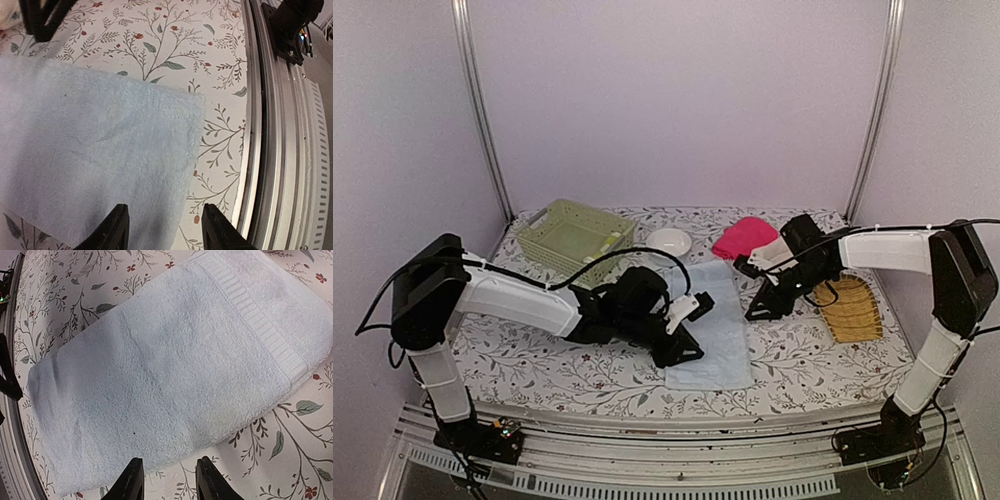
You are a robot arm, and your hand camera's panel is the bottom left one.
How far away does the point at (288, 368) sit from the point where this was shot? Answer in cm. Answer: 12.6
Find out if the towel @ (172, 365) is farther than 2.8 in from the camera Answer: yes
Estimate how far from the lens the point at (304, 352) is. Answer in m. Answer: 0.126
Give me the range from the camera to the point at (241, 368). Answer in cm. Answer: 14.0
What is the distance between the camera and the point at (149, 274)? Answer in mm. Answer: 194
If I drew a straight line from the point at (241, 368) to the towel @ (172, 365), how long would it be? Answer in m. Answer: 0.060
